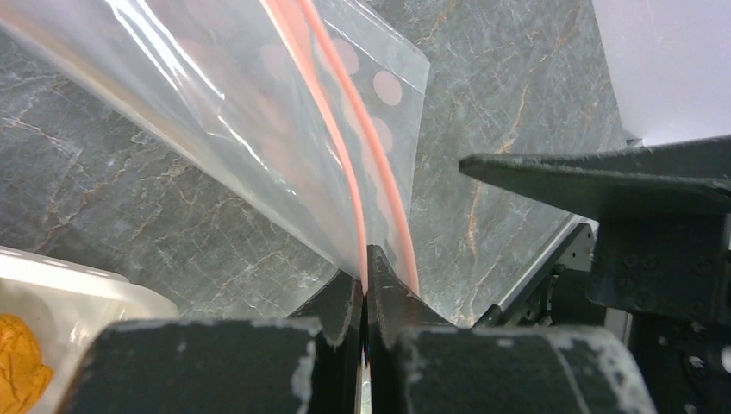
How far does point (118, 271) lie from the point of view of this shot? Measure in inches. 7.1 inches
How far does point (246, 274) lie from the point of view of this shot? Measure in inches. 8.5 inches
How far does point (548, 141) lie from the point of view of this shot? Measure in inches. 15.6 inches
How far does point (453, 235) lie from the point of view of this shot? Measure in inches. 12.3 inches
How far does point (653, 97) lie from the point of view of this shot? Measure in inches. 19.3 inches
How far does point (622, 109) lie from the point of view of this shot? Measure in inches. 20.1 inches
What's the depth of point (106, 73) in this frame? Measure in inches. 6.8 inches
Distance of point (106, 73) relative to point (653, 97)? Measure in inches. 23.6 inches
